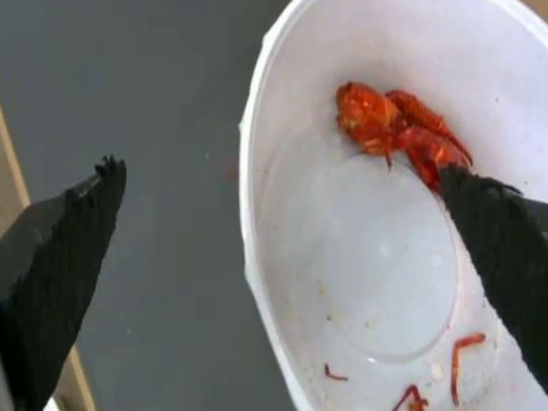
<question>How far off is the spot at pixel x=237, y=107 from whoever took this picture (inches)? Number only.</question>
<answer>11</answer>
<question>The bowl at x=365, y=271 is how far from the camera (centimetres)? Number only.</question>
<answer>27</answer>
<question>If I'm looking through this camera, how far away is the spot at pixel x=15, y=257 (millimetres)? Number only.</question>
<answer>75</answer>
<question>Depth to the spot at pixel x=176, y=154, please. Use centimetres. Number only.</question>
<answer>27</answer>
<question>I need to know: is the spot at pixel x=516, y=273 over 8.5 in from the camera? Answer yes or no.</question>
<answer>no</answer>
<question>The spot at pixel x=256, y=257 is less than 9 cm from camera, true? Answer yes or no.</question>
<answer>no</answer>
